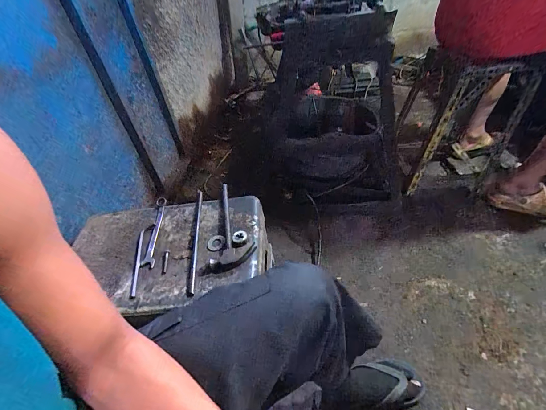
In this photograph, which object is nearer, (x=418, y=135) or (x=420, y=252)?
(x=420, y=252)

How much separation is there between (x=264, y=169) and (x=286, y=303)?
1.191 m

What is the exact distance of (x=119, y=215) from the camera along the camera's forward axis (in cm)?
79.3

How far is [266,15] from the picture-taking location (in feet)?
3.630

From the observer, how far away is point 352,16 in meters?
0.753

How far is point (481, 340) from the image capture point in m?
0.806

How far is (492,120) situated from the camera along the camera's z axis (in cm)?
121.9

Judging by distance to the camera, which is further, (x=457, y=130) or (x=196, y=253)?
(x=457, y=130)

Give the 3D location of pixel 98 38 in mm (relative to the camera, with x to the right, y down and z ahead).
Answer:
(-711, -678, 1156)

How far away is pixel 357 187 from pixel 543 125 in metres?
0.763

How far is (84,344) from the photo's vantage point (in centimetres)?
27.8

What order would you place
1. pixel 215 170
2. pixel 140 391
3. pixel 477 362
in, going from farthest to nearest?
pixel 215 170
pixel 477 362
pixel 140 391

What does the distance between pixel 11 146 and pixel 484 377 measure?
1030 mm

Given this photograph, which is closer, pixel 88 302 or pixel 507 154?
pixel 88 302

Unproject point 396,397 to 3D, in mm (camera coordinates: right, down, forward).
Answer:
(299, 465, 687)

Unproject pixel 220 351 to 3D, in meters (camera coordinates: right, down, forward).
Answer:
(-0.072, 0.202, 0.391)

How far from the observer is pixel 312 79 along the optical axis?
4.711 feet

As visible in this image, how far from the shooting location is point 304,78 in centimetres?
147.8

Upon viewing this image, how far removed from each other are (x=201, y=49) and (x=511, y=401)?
2295 mm

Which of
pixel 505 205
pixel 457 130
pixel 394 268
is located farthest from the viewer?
pixel 457 130

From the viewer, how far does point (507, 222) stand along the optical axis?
43.34 inches

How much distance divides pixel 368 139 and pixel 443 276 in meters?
0.548

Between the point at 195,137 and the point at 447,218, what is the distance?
1374 millimetres
